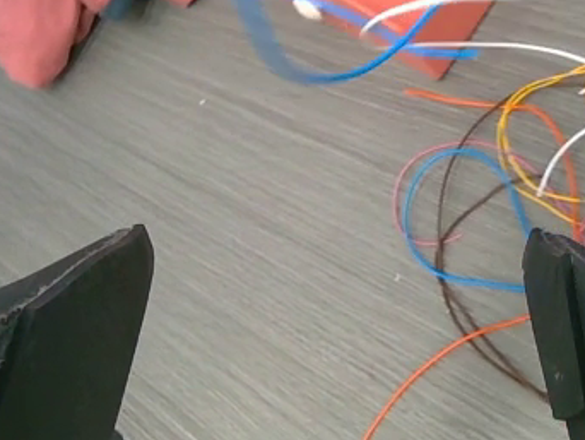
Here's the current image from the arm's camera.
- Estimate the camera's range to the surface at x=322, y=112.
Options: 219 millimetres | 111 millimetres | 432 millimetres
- 432 millimetres
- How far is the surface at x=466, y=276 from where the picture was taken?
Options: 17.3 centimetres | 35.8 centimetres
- 35.8 centimetres
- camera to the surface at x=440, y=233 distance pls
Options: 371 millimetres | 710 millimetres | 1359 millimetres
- 371 millimetres
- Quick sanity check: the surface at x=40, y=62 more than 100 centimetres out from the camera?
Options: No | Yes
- No
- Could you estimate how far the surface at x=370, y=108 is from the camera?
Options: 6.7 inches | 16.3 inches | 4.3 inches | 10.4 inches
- 16.3 inches
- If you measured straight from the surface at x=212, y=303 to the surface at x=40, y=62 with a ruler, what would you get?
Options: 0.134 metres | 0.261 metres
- 0.261 metres
